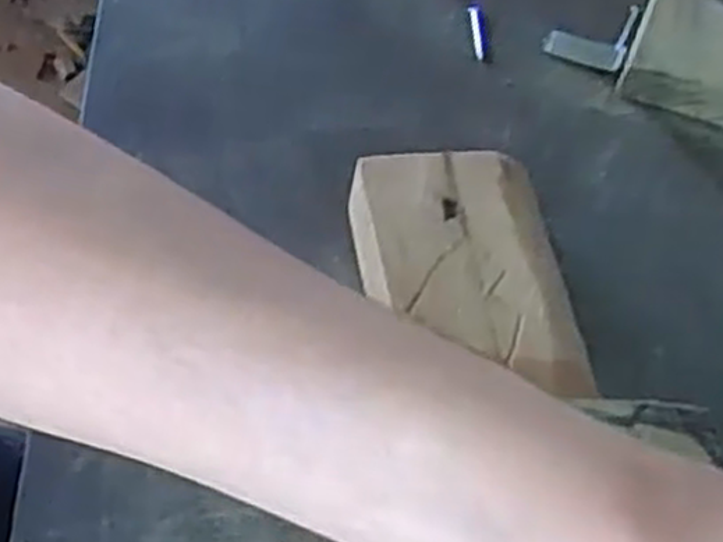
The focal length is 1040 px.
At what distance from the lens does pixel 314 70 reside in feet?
1.700

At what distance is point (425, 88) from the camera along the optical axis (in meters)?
0.518

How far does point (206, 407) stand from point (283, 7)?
0.337 metres

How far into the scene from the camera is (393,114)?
0.508 m

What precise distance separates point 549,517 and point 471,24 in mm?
376

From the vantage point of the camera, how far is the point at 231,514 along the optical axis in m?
0.400

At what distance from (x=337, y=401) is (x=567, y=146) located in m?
0.310

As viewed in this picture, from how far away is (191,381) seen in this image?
237 mm

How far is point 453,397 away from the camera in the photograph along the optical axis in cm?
22.6

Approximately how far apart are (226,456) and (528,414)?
0.067m

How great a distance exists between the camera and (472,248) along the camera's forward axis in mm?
434

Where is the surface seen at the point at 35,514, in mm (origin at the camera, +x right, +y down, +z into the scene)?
(-122, 93, 386)

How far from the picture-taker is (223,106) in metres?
0.519

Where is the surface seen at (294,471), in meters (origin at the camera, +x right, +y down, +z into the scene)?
(-0.016, 0.044, 0.240)

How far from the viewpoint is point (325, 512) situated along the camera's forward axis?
24.6 centimetres

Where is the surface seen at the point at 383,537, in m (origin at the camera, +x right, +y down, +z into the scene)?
(0.003, 0.057, 0.241)

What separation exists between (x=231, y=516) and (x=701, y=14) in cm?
32.4

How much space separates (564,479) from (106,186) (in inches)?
4.67
